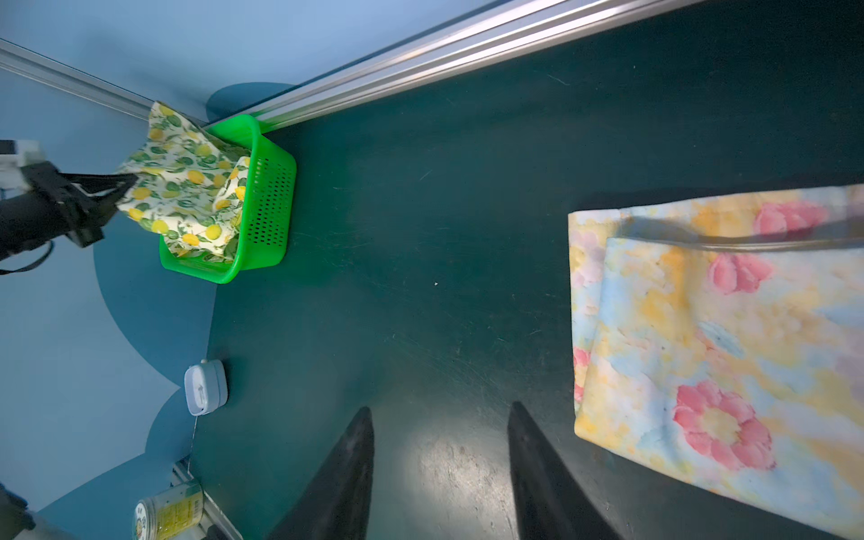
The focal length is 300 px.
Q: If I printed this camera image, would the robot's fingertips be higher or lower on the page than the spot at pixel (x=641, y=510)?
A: Higher
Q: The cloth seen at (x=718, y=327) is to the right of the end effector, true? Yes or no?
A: Yes
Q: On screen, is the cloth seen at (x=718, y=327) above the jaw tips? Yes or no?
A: Yes
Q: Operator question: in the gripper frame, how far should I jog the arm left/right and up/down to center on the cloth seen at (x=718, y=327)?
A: Right 0.199 meters, down 0.045 meters
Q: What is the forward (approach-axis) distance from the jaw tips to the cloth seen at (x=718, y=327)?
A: About 0.108 meters
